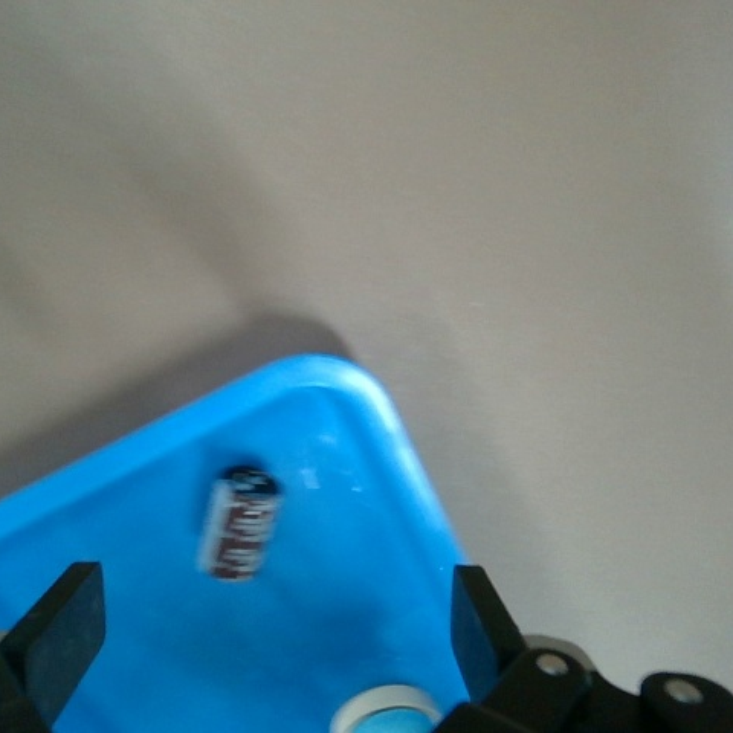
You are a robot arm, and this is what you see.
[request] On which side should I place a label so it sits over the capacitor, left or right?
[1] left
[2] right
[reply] [1] left
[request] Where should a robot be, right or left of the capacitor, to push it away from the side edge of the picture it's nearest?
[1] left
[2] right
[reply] [1] left
